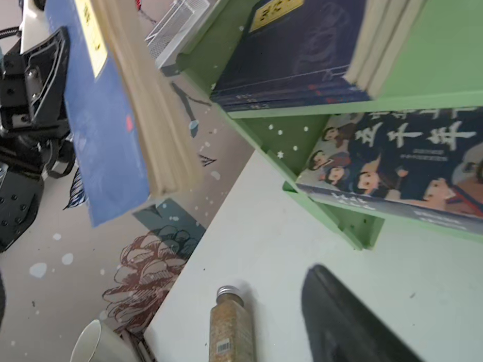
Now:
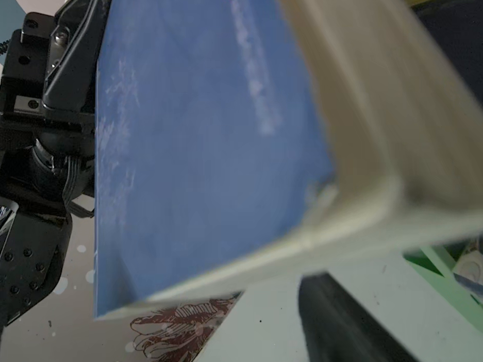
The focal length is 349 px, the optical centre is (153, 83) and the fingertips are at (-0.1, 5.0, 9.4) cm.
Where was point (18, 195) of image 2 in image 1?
[7, 161]
